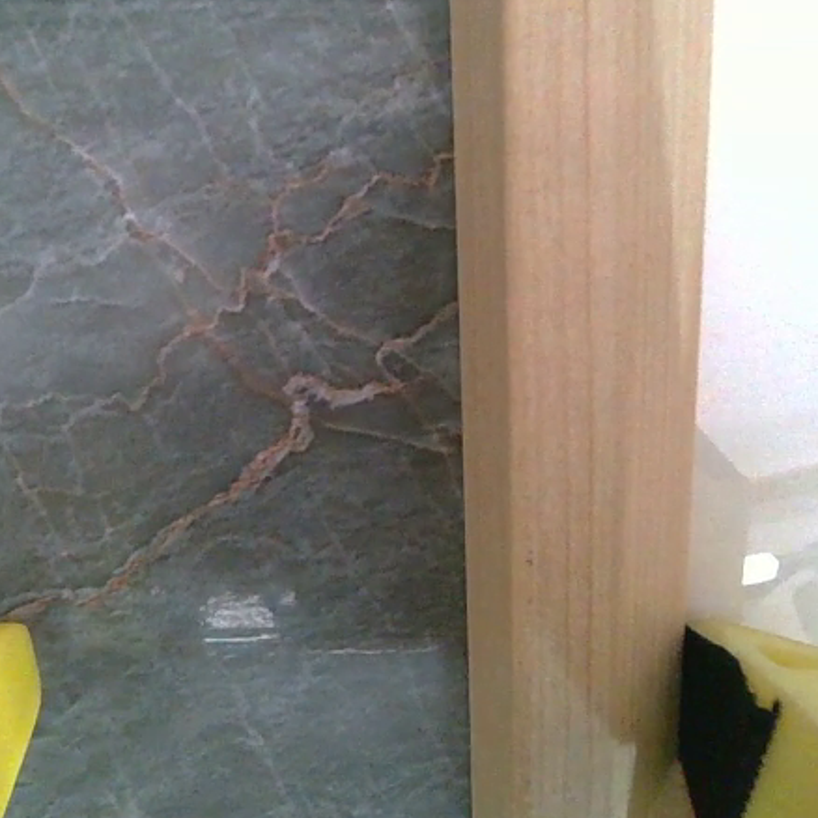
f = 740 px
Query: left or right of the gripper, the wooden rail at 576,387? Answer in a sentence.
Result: The lateral correction needed for the wooden rail at 576,387 is to the right.
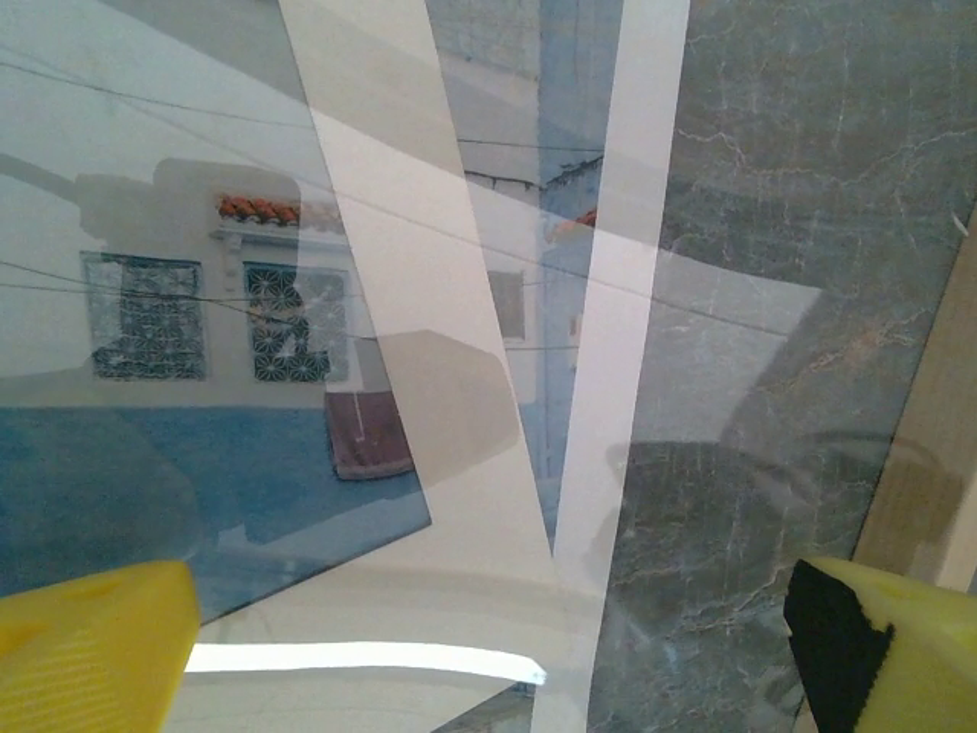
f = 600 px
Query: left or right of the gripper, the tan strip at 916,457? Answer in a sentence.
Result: The lateral correction needed for the tan strip at 916,457 is to the right.
